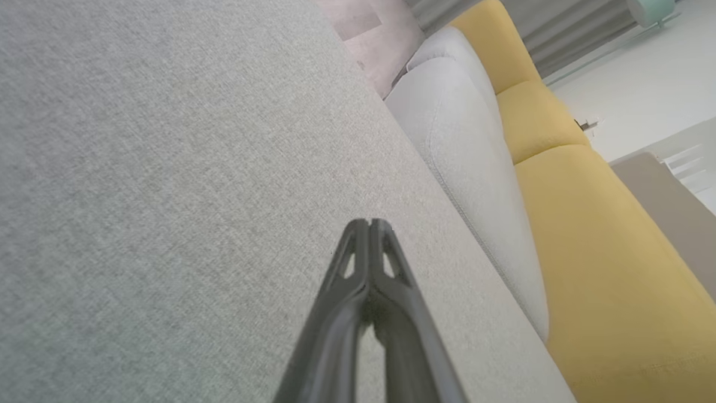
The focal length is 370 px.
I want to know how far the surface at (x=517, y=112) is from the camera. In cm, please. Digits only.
212.9

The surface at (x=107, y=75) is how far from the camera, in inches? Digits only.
6.1

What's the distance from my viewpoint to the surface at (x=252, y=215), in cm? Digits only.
18.3

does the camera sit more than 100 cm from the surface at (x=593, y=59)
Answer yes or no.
yes

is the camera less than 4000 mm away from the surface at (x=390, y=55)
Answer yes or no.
yes

